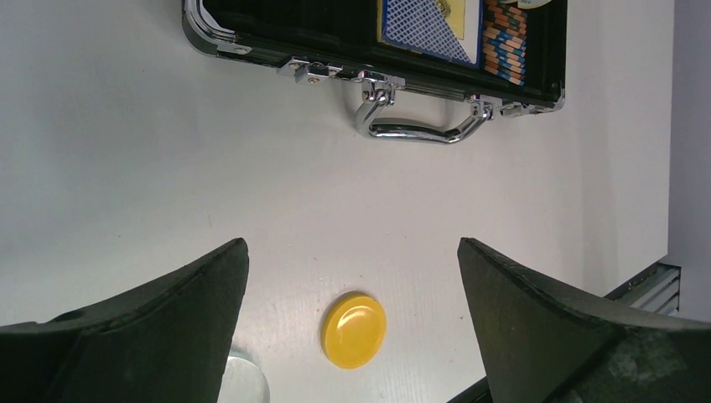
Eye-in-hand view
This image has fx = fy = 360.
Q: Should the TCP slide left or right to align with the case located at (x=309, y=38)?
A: Left.
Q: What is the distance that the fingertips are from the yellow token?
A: 11.4 centimeters.
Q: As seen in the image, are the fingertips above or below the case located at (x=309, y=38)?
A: Below.
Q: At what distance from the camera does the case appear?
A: 17.3 centimeters.
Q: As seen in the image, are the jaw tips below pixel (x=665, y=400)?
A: No.
